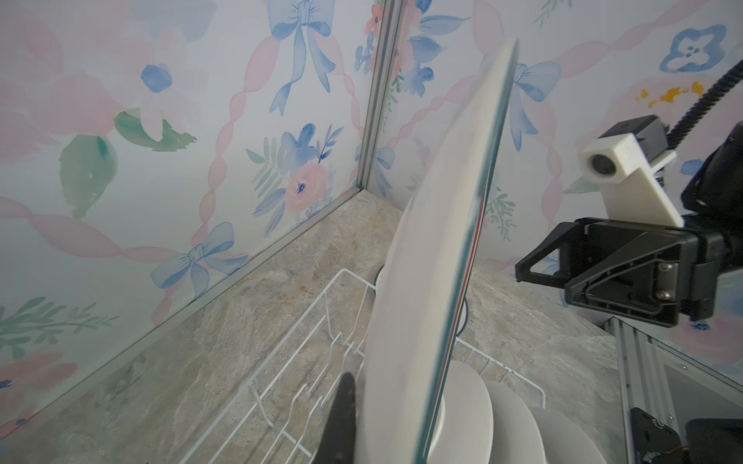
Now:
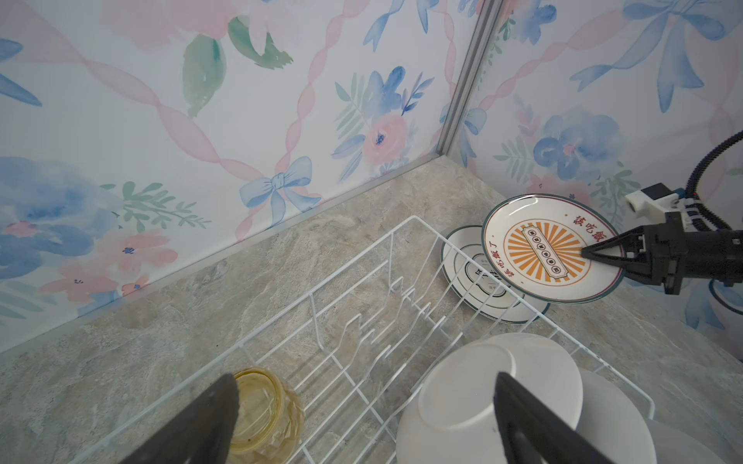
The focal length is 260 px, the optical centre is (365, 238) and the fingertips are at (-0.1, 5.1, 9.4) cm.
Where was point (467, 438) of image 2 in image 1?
out of view
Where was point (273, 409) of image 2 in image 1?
out of view
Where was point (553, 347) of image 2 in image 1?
[470, 374]
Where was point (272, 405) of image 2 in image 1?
out of view
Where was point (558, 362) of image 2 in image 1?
[474, 390]
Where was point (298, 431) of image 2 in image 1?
out of view
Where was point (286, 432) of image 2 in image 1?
out of view
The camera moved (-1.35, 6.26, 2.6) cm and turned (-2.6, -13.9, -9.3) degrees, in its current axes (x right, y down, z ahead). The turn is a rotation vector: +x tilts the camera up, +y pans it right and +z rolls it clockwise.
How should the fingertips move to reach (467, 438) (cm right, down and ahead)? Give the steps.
Match in image 1: out of view, so can't triangulate
Estimated depth ≈ 22.0 cm
Right of the camera ≈ 8.7 cm
Down from the camera ≈ 15.8 cm
Offset = (right, down, depth) - fingertips = (8.7, 15.8, 22.0) - (-0.1, 5.1, 9.4) = (8.8, 10.7, 12.6) cm
Between the fingers? no
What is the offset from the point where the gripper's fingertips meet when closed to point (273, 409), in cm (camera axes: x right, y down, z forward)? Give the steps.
Match in image 1: out of view, so can't triangulate
Estimated depth ≈ 23.1 cm
Right of the camera ≈ -8.2 cm
Down from the camera ≈ 14.2 cm
Offset = (right, down, depth) - fingertips = (-8.2, 14.2, 23.1) - (-0.1, 5.1, 9.4) = (-8.1, 9.1, 13.7) cm
Between the fingers? no
